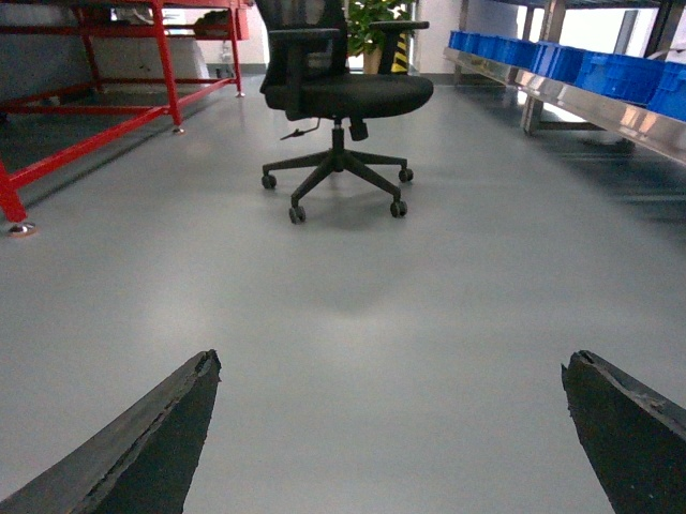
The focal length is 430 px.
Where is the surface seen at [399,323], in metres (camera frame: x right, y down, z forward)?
(0.119, 0.145, 1.048)

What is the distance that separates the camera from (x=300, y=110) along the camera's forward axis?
4.674ft

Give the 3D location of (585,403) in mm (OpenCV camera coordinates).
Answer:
(50, 29, 90)

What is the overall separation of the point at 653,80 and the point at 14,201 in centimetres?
228.2

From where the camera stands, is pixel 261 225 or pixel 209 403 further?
pixel 261 225

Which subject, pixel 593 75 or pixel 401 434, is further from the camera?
pixel 593 75

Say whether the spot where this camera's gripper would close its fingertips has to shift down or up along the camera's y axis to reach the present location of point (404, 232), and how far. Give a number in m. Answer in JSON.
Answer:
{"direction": "up", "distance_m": 0.133}

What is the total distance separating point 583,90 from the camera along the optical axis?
5.762ft

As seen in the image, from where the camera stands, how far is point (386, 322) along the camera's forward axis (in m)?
1.05

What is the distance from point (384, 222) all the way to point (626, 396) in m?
1.49

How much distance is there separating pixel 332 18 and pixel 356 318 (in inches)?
49.10

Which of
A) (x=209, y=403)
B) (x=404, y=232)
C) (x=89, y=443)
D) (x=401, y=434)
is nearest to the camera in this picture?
(x=89, y=443)

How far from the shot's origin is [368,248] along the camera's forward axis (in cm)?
137.5

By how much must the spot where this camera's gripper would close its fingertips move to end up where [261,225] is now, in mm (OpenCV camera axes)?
(-327, -164, 1421)

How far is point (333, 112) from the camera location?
1.39m

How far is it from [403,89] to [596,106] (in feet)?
2.63

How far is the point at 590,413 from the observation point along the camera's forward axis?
0.289 feet

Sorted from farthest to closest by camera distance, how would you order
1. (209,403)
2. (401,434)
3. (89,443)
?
(401,434) → (209,403) → (89,443)

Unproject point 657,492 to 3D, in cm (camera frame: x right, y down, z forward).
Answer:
(5.2, 3.8, 7.2)

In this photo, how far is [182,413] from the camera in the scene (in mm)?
85

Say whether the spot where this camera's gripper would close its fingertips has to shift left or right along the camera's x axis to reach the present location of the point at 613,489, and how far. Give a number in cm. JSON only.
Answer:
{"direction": "right", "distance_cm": 4.3}

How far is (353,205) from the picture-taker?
1.69 m

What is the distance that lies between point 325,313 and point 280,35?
86.3 centimetres

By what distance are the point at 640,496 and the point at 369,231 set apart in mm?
1417

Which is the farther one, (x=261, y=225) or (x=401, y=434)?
(x=261, y=225)

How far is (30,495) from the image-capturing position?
63 millimetres

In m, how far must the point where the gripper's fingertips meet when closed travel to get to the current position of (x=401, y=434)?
0.74
